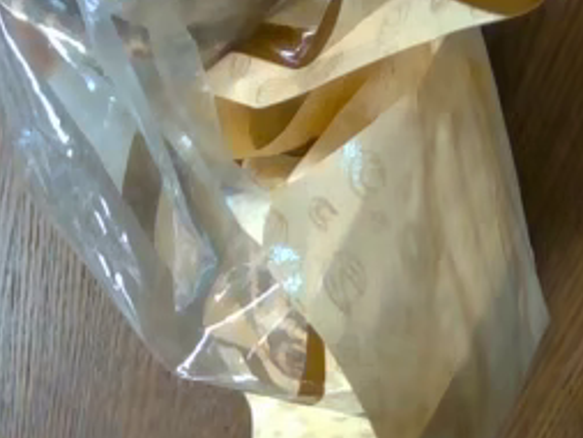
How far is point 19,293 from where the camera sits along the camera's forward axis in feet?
0.61

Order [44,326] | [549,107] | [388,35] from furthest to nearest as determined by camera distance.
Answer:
[44,326]
[549,107]
[388,35]

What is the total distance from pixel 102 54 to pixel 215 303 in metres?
0.04

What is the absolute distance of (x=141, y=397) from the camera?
0.20 metres

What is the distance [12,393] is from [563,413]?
147 millimetres

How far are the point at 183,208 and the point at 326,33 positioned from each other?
0.124 ft

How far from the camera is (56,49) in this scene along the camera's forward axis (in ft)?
0.37

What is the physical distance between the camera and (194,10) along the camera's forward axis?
0.335 feet

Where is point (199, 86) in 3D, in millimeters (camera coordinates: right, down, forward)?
(-13, -19, 110)

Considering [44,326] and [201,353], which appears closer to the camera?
[201,353]

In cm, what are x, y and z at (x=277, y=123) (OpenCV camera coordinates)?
(-0.2, -1.4, 10.8)

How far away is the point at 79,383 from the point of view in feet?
0.65

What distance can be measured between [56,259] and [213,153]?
0.270 ft

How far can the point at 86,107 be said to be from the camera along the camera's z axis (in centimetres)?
11.7

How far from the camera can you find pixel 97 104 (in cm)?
11.7

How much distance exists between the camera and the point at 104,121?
0.12 m

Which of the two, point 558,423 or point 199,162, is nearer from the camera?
point 199,162
